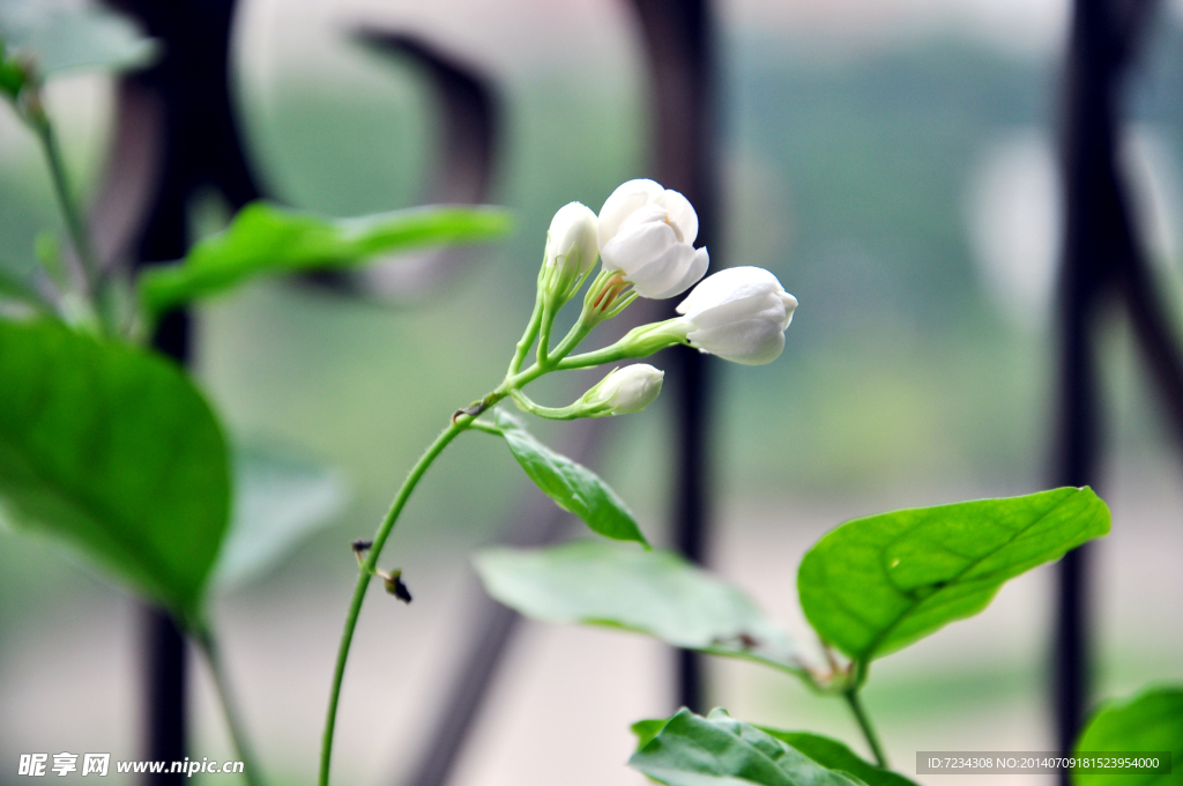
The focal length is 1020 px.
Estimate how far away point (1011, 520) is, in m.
0.154
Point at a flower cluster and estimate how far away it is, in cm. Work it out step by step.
Pixel: (654, 273)
Edges: (538, 301), (791, 296)
Span in pixels = √((791 - 538)² + (301 - 296)²) = 253 px
Actual span ≈ 3.7 cm
Depth = focal length × actual span / span in pixels = 1020 × 3.7 / 253 = 14.9 cm
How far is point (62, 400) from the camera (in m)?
0.178
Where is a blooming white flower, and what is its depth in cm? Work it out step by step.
Pixel: (650, 239)
Edges: (619, 187), (684, 291)
Span in pixels = √((684 - 619)² + (291 - 187)²) = 123 px
Actual span ≈ 1.8 cm
Depth = focal length × actual span / span in pixels = 1020 × 1.8 / 123 = 14.9 cm
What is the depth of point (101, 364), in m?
0.180
